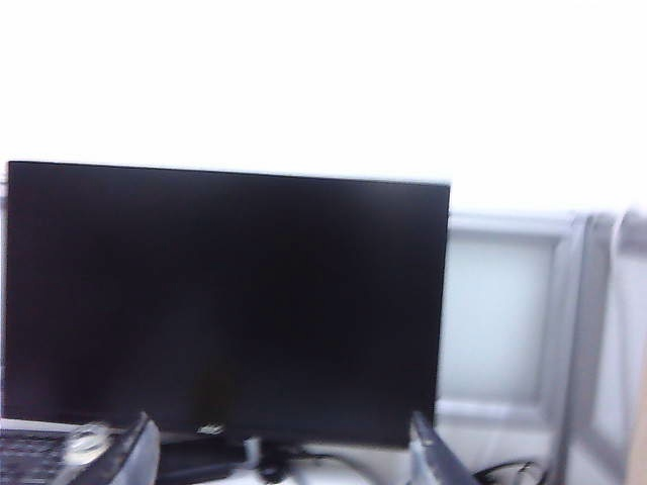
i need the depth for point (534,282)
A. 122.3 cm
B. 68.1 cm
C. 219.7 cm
B. 68.1 cm
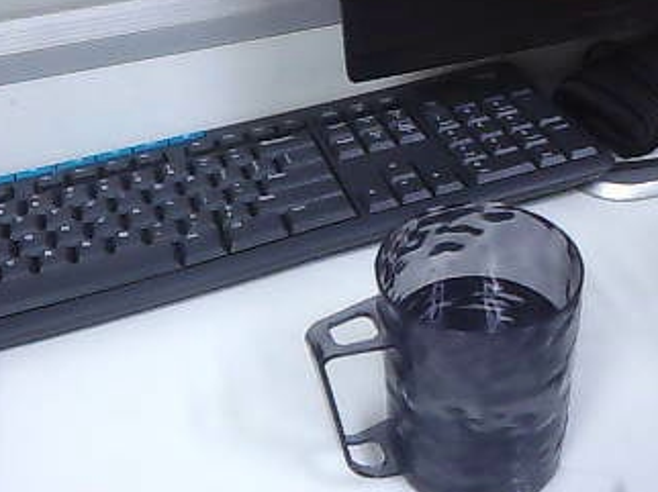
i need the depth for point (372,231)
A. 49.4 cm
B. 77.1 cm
A. 49.4 cm
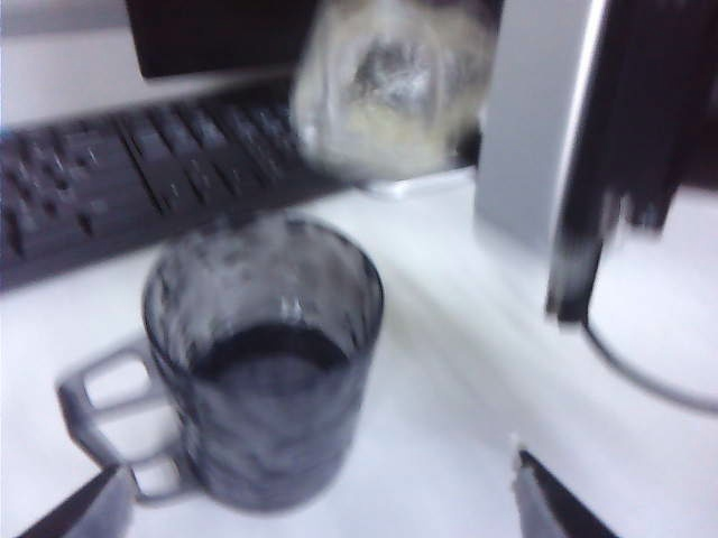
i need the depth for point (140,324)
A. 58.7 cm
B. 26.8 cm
B. 26.8 cm
